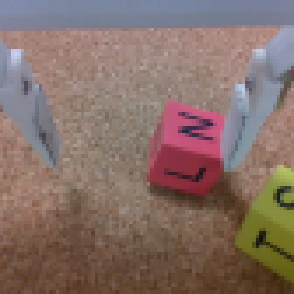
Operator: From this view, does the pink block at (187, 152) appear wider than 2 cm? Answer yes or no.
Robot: yes
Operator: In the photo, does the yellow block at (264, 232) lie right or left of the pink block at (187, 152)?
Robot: right
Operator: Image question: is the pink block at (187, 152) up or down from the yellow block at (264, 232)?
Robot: up
